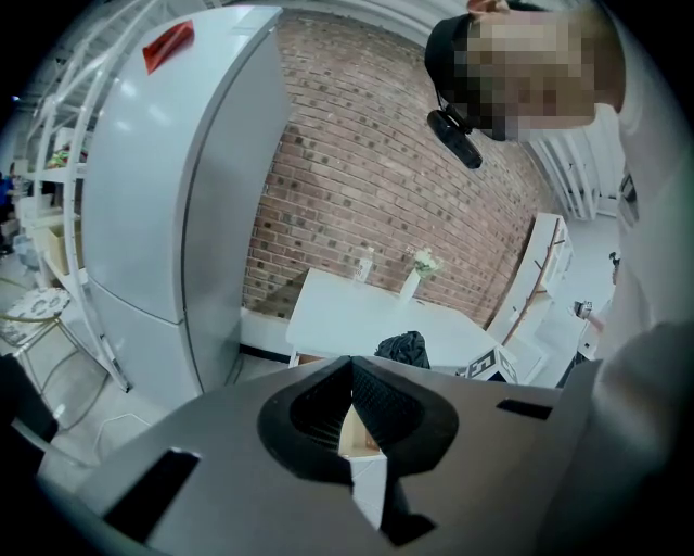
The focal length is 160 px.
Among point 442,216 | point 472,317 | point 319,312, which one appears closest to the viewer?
point 319,312

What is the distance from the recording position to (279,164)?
27.22 inches

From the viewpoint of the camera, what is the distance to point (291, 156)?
688mm

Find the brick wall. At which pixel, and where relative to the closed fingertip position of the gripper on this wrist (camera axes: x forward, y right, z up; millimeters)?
(369, 163), offset (647, 96, 652)

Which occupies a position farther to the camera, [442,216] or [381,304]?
[442,216]

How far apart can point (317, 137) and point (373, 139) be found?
293mm

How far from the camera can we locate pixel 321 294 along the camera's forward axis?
64.9 cm

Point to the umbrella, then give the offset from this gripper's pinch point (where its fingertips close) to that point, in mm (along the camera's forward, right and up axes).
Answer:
[403, 346], offset (127, 77, -55)

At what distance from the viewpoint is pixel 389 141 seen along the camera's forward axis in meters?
0.725

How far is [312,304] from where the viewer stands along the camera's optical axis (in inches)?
21.93

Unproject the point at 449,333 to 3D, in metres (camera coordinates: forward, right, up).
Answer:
(0.729, 0.504, -0.285)

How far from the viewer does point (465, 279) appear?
111.9 centimetres

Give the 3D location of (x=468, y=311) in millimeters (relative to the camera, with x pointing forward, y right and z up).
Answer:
(1246, 1054, -297)

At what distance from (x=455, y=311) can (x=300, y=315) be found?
121.8 centimetres

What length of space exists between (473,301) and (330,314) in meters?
1.322

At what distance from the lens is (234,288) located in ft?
2.291

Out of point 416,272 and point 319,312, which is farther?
point 416,272

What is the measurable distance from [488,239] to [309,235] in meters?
1.306

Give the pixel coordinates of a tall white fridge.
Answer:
(164, 197)

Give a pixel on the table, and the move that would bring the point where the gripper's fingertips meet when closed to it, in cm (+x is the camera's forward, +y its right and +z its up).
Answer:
[347, 310], offset (50.3, -1.5, -7.0)

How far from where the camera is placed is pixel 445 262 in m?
1.033
